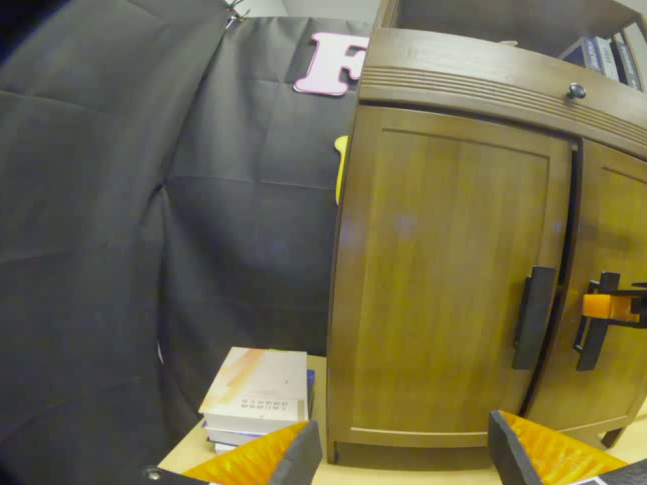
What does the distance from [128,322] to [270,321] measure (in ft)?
1.415

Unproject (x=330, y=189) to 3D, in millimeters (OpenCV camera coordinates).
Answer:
(16, -177, 933)

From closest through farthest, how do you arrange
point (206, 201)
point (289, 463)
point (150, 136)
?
point (289, 463)
point (150, 136)
point (206, 201)

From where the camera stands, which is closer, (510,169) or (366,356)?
(510,169)

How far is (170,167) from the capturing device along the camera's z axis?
0.896 meters

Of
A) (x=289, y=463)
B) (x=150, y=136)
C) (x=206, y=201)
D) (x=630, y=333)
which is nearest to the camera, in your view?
(x=289, y=463)

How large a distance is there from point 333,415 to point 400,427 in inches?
4.10

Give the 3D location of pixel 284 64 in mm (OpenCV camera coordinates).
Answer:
(-174, -694, 945)

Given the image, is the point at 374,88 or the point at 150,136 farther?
the point at 150,136

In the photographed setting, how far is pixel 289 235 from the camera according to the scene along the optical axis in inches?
36.60

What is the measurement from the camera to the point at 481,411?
364mm

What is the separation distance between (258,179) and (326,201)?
8.63 inches

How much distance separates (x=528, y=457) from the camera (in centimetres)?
7.5

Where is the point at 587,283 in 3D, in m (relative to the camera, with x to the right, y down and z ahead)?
(0.339, 0.055, 0.308)

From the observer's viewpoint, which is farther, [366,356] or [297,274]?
[297,274]

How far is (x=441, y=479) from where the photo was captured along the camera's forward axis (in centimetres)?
37.3

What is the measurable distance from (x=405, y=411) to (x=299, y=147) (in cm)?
83.7

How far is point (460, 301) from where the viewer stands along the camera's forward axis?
0.360 m

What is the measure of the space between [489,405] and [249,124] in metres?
1.017

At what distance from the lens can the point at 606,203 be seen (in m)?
0.296

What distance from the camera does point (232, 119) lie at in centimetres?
92.8

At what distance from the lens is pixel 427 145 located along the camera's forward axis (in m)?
0.352

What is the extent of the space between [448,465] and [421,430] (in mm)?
151
